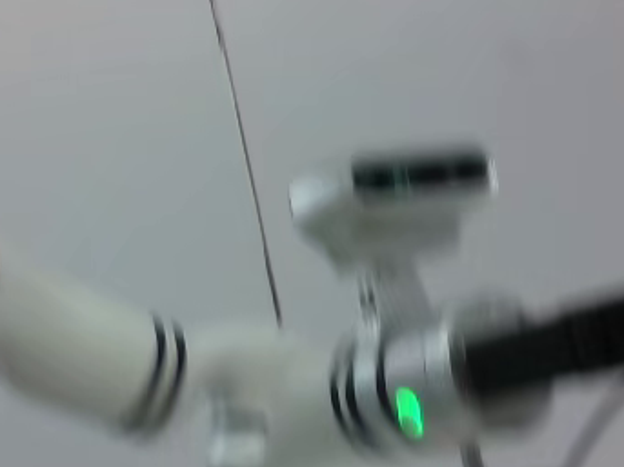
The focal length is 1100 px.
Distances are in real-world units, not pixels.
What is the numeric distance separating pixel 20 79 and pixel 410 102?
307mm

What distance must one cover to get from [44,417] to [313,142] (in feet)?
0.983

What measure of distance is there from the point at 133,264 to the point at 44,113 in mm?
135

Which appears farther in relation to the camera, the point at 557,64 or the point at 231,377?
the point at 557,64

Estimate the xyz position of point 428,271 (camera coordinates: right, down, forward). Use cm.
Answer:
(9.4, 3.1, 89.4)

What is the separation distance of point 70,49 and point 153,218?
145 millimetres

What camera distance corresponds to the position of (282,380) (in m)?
0.530

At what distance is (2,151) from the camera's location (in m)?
0.836

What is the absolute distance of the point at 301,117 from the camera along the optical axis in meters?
0.878

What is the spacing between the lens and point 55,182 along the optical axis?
0.842 m

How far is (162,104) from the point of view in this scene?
858 mm

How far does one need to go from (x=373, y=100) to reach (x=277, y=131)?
0.272 ft

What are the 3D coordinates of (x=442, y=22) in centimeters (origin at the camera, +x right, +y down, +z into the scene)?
(10.6, -17.1, 90.2)

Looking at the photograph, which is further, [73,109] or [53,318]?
[73,109]

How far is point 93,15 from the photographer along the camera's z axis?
0.851 meters

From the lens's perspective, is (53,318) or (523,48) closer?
(53,318)

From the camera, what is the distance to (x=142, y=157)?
0.855 metres

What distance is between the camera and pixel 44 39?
2.768ft

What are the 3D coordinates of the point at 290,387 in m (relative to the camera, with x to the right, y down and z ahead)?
(-0.010, 0.074, 0.527)

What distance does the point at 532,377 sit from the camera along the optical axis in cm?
44.4

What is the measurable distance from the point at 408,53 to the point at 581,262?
0.734 feet
